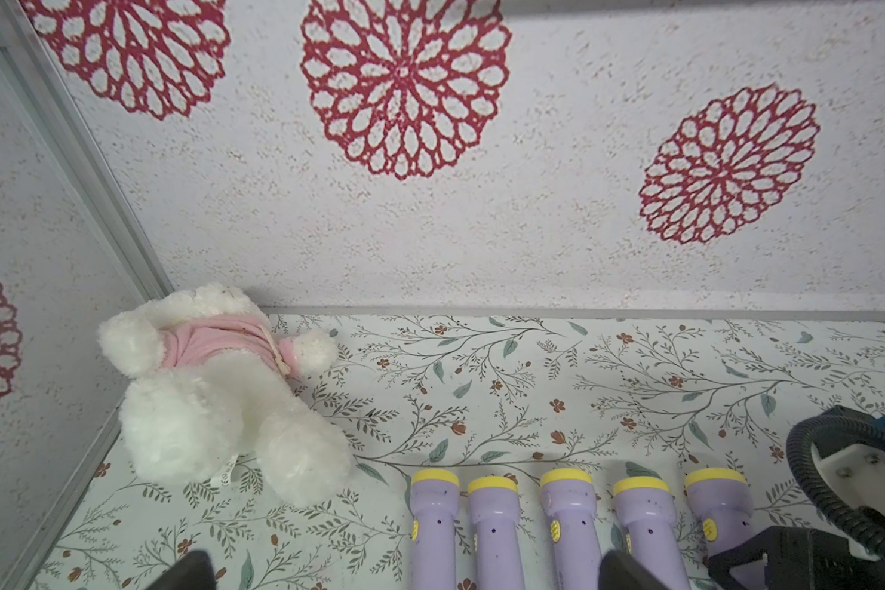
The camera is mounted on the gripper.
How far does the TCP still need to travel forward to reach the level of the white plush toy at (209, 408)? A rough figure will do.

6 inches

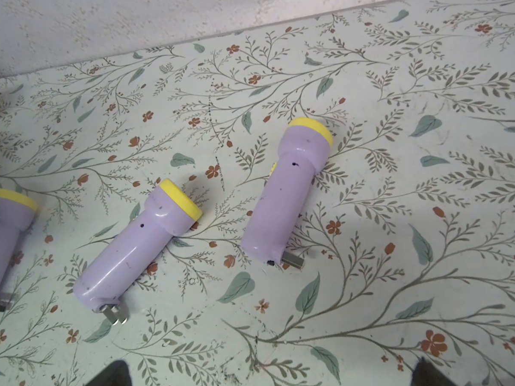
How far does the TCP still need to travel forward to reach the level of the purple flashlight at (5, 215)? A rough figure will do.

8 inches

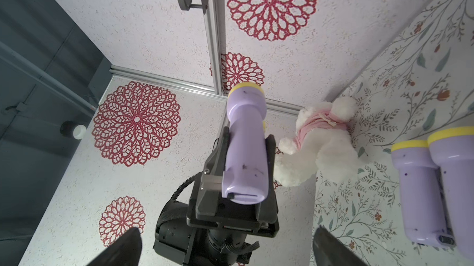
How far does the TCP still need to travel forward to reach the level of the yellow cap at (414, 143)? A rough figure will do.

6 inches

